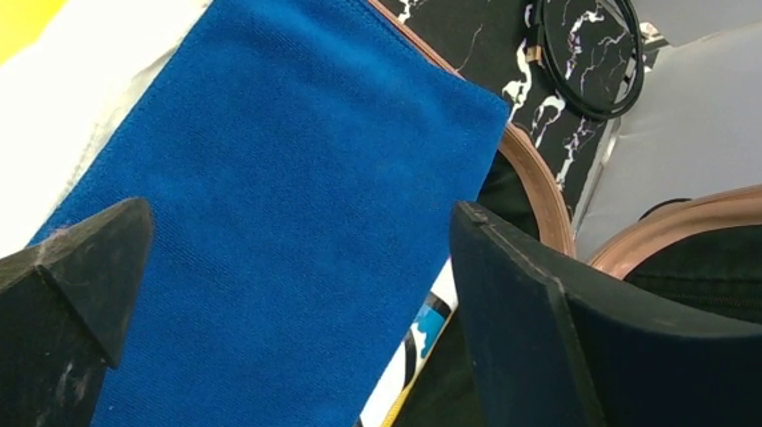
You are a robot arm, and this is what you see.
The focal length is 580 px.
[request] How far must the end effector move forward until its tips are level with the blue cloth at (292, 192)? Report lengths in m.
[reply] 0.060
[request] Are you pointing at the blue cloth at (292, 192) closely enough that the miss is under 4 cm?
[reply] no
